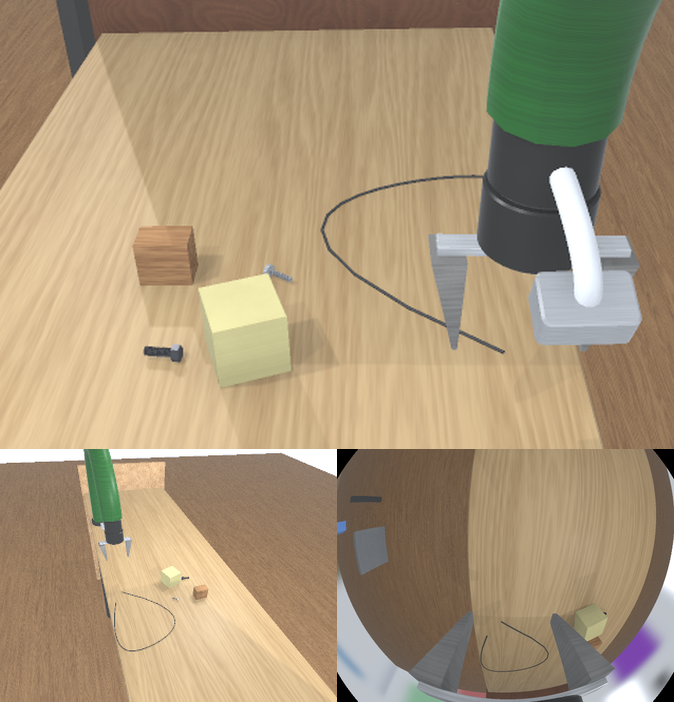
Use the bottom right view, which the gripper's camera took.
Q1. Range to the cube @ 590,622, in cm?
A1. 19.3 centimeters

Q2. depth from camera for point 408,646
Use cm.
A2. 158.6 centimeters

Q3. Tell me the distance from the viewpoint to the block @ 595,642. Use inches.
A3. 9.9 inches

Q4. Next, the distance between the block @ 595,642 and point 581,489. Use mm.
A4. 392 millimeters

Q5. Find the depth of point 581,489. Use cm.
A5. 14.0 centimeters

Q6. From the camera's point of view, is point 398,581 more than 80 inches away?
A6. no

